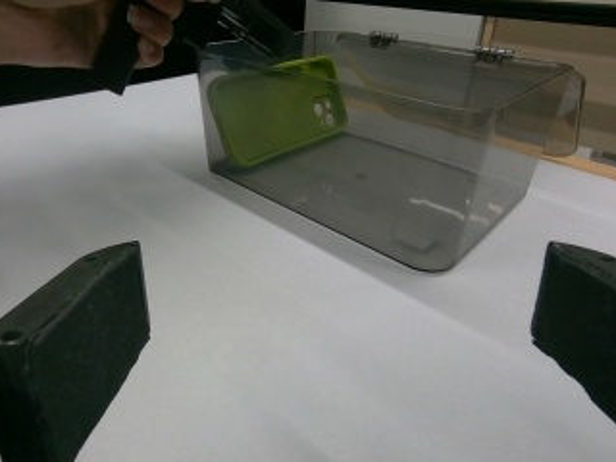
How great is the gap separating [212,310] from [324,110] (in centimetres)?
13.1

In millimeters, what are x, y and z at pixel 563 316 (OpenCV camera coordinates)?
(52, 17, 85)

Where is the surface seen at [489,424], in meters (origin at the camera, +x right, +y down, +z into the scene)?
(0.074, 0.078, 0.169)

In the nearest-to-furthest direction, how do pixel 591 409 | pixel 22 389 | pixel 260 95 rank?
1. pixel 22 389
2. pixel 591 409
3. pixel 260 95

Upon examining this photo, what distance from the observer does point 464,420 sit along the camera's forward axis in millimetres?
170

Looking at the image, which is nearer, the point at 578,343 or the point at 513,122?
the point at 578,343

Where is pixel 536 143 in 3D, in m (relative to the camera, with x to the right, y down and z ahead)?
(0.156, -0.060, 0.288)

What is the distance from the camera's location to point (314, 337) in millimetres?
205

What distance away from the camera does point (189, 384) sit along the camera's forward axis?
0.592 ft

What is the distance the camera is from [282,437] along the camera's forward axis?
0.530 feet

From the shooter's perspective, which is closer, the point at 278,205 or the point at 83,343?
the point at 83,343

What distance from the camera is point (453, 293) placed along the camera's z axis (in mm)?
236

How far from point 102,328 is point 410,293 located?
18.9 centimetres

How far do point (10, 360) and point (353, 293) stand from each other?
192 mm

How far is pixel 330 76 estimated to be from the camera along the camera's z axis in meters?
0.417

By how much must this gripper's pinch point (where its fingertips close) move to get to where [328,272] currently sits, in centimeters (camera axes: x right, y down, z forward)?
(0.5, 1.6, 13.7)

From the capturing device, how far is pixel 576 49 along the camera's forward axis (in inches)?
47.40

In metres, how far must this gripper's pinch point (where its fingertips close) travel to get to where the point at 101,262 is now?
0.058

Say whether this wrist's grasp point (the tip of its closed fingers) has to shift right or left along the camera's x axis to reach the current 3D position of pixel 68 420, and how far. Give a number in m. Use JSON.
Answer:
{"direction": "left", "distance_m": 0.044}

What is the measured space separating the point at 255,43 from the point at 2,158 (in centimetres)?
25.2

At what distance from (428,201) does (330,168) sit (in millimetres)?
66

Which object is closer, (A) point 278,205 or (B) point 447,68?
(A) point 278,205

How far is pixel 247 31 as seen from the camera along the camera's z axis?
0.313m

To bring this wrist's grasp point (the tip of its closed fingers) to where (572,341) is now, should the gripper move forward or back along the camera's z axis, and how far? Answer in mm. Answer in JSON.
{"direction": "back", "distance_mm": 29}

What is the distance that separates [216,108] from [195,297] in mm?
159

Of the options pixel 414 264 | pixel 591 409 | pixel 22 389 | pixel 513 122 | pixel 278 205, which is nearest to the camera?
pixel 22 389

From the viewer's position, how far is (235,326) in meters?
0.210
